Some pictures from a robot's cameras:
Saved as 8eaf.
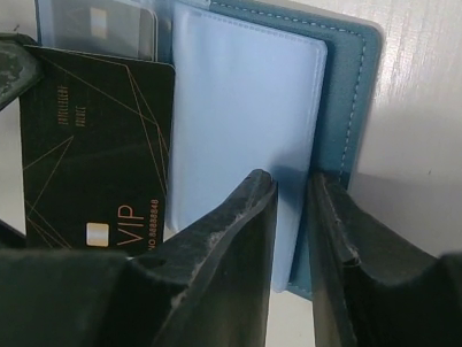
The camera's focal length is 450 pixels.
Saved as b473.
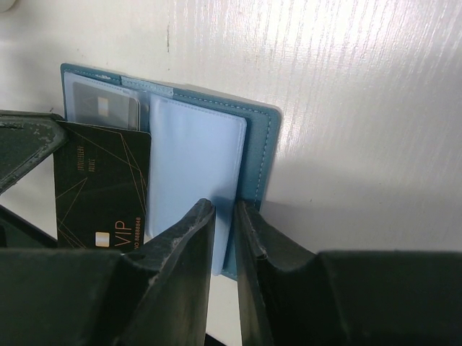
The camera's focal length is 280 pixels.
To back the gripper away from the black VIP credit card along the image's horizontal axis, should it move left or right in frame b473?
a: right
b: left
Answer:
a
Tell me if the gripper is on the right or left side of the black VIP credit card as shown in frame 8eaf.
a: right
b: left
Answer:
a
